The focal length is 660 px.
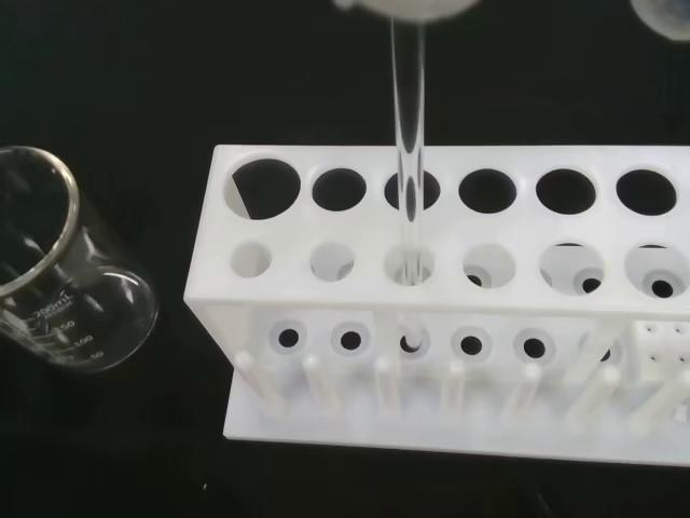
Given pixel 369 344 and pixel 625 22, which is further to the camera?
pixel 625 22

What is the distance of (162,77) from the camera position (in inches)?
16.30

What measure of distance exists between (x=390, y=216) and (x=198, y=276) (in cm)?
7.6

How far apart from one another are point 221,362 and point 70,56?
240 mm

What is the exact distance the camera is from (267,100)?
39.8 cm

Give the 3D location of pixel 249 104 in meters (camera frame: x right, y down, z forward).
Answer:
(-0.060, -0.094, 0.398)

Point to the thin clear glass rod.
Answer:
(406,139)

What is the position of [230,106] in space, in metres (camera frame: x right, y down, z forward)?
(-0.071, -0.093, 0.399)

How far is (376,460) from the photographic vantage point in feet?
0.968

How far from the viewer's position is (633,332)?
0.301 m

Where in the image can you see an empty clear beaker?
[53, 269]

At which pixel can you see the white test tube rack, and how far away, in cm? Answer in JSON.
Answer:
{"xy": [453, 312], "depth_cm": 23.5}

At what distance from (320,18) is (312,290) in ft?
0.827

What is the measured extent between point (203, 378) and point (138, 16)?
26.0 centimetres

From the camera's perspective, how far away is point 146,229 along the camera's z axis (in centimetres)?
36.2

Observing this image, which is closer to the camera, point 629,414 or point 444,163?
point 444,163

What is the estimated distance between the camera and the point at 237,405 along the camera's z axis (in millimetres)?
309

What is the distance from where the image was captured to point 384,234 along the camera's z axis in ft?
0.809

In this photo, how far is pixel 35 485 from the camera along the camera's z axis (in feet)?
0.993

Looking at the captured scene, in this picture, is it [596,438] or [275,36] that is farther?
[275,36]
